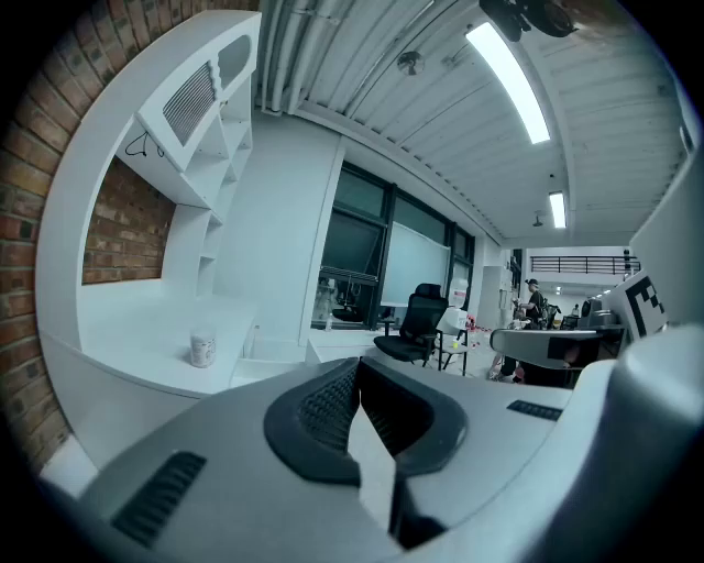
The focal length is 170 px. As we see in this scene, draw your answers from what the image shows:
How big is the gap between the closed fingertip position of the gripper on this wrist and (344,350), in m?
1.75

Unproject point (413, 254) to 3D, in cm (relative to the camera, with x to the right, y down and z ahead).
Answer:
(91.6, -40.5, 246.1)

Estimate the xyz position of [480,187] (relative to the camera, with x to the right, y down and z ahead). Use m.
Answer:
(1.992, -1.473, 2.041)

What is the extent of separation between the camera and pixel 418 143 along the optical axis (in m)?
1.61

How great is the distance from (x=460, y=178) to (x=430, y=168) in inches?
19.56

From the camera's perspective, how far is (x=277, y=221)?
1.32 meters

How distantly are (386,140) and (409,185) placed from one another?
2.383ft

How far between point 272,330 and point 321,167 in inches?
64.00

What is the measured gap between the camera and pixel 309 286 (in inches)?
59.11

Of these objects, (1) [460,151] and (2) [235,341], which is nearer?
(2) [235,341]

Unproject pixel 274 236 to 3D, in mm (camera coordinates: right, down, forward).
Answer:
(-673, -375, 1316)

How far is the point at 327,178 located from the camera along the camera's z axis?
149.4 centimetres

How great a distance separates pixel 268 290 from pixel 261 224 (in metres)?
0.56

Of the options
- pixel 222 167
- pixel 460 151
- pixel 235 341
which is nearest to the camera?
pixel 235 341

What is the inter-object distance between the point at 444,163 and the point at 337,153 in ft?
4.80

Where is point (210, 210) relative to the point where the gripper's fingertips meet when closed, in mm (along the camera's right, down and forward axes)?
(-752, -420, 561)

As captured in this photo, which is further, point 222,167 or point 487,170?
point 487,170

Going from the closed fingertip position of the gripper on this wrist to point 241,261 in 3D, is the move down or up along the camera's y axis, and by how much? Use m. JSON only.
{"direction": "up", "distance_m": 0.214}

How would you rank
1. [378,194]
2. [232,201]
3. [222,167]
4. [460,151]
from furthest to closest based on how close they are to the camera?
1. [378,194]
2. [460,151]
3. [232,201]
4. [222,167]

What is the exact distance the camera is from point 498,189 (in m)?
1.91

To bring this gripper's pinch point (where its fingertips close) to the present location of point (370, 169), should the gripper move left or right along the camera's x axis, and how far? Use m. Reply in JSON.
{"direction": "right", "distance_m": 0.214}

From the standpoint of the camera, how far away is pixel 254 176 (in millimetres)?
1173

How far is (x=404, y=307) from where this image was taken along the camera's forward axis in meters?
2.47

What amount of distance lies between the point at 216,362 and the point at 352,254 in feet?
6.09

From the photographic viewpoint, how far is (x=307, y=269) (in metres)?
1.48

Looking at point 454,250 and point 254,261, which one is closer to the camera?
point 254,261

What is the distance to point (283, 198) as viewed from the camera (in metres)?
1.32
